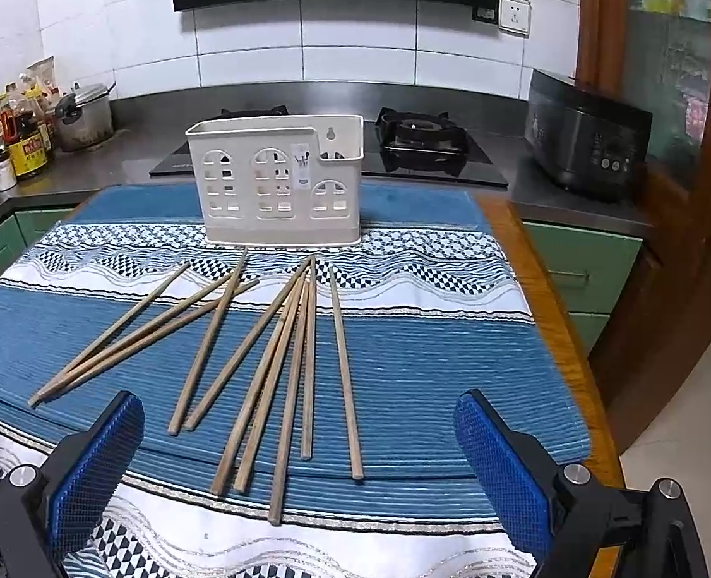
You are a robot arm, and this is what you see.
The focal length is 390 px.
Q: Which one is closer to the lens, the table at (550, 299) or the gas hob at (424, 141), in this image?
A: the table
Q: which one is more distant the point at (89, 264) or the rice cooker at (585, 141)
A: the rice cooker at (585, 141)
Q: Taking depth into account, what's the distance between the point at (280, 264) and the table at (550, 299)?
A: around 0.314 m
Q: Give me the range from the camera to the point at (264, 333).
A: around 0.339 m
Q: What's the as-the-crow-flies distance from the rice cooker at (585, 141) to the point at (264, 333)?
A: around 0.723 m
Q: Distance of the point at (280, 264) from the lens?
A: around 0.425 m
